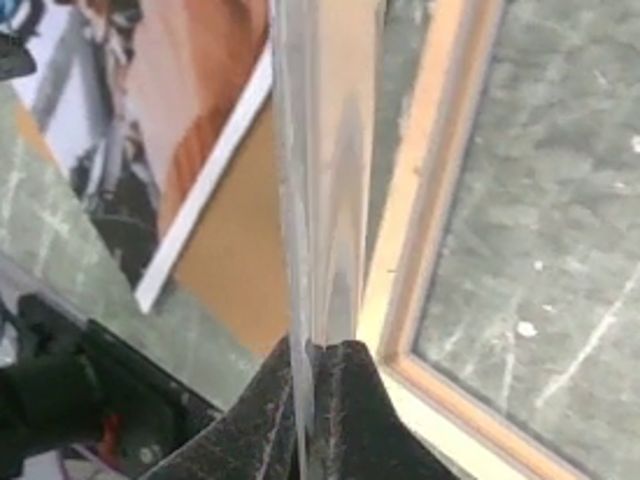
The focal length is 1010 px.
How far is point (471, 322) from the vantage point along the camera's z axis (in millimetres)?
444

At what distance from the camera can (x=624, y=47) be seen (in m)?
0.369

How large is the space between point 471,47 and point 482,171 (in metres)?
0.052

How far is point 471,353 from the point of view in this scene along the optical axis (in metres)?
0.446

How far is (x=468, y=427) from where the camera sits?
44.0cm

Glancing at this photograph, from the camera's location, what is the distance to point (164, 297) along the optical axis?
618 mm

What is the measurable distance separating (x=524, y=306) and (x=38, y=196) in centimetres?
42.0

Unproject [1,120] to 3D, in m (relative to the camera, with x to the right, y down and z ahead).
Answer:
(-0.232, -0.088, 0.747)

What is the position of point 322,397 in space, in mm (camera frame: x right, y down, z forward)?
(0, 18, 114)

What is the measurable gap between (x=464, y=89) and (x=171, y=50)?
21.4 cm

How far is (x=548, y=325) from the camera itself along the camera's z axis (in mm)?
413

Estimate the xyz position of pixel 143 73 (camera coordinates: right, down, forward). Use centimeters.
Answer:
(-10.3, -9.8, 59.9)

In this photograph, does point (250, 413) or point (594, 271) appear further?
point (594, 271)

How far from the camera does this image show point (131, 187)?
62.4 centimetres

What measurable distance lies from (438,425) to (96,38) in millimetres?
336

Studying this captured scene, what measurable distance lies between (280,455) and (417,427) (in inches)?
14.42

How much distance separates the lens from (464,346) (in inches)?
17.66

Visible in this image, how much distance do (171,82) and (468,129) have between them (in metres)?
0.215

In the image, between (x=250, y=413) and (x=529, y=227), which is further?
(x=529, y=227)

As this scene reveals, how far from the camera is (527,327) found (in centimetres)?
42.2
